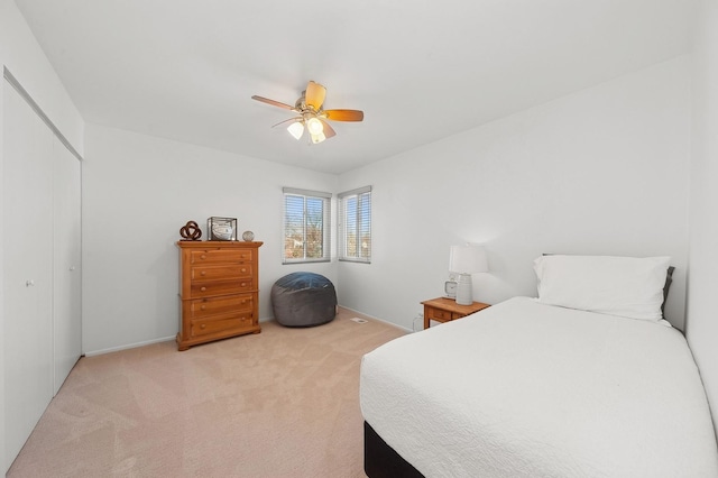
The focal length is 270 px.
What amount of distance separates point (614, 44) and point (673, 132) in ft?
2.41

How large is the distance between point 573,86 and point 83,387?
4.67 m

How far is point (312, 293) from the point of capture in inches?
149

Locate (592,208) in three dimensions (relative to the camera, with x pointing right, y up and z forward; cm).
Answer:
(185, 24, 214)

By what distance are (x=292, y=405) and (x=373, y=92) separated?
253cm

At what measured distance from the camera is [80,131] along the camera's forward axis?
2.71 m

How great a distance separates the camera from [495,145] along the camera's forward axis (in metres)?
2.76

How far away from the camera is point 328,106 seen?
2451 millimetres

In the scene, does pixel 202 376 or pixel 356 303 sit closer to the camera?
pixel 202 376

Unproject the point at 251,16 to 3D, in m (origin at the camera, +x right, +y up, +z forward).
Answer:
(-0.59, 1.23, 1.50)

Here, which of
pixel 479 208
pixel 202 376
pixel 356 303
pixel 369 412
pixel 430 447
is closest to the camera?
pixel 430 447

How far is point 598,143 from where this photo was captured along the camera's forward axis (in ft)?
6.97

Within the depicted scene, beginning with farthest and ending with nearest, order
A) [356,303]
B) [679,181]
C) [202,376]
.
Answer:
[356,303] → [202,376] → [679,181]

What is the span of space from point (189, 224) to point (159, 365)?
154cm

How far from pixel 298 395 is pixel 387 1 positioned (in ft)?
8.68

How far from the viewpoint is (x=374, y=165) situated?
4.19 meters

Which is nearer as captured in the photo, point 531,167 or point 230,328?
point 531,167

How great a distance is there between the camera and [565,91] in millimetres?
2221

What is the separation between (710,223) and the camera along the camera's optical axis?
109 cm

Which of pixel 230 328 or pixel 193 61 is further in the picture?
pixel 230 328

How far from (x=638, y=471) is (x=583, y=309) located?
1.55 meters

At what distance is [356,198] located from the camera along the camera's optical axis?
459 cm

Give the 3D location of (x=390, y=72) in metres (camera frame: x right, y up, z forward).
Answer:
(0.23, 1.22, 1.97)
